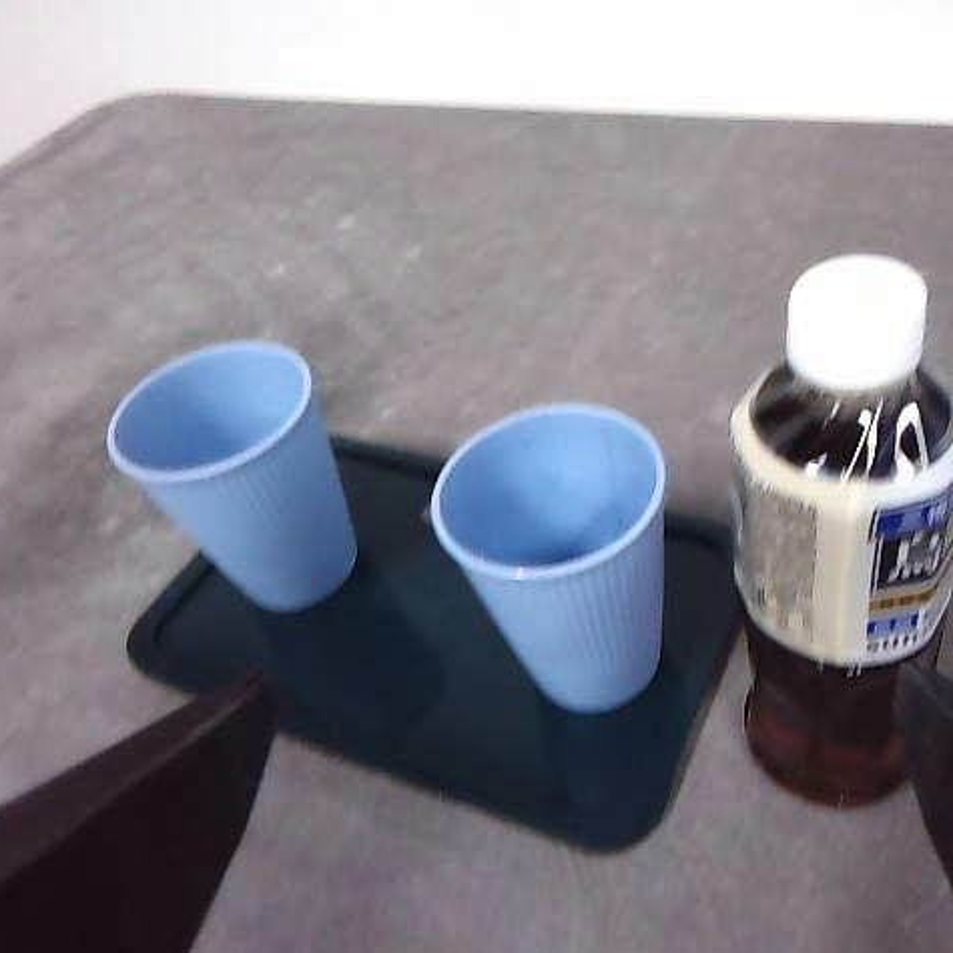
Operator: does the gripper need to shift left to line up with the tea bottle seen at <853, 530>
(Y/N)
Robot: N
